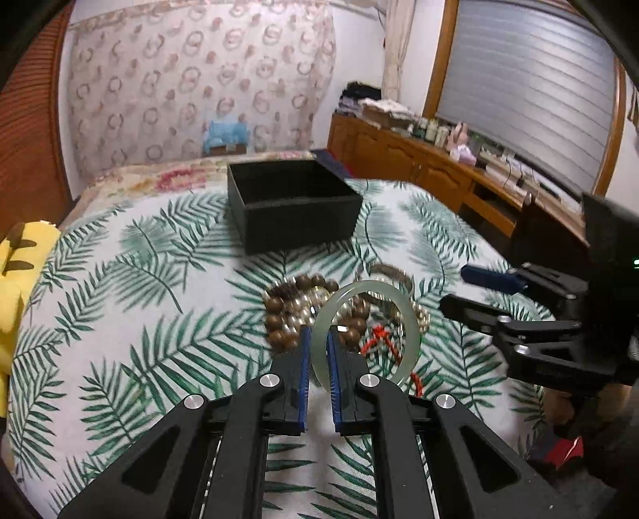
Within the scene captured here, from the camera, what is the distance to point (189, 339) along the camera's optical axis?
0.164 m

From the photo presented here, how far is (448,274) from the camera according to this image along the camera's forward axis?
273 millimetres

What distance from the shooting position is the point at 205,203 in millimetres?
302

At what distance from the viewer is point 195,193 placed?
1.037 ft

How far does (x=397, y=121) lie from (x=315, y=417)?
6.174 ft

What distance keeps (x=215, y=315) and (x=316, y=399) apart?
0.336ft

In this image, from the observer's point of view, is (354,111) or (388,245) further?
(354,111)

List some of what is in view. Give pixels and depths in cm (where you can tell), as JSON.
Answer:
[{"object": "bed", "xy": [120, 319], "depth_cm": 15.8}, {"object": "open black box", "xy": [296, 208], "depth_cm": 22.3}, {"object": "pale green bangle", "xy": [368, 331]}]

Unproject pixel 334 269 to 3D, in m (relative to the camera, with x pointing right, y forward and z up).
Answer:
(0.016, 0.248, 0.003)

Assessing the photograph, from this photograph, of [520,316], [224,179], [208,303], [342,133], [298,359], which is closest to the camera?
[298,359]

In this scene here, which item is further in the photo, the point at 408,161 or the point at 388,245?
the point at 408,161

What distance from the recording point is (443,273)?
0.274m

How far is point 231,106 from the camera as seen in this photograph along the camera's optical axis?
5.218ft

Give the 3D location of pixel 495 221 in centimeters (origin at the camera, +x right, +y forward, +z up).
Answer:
(90.7, 101.1, 25.8)

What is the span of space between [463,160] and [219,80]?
1865 millimetres

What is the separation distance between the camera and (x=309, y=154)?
4.616 ft

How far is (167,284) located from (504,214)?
138.1 cm

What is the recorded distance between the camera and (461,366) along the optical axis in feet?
0.594
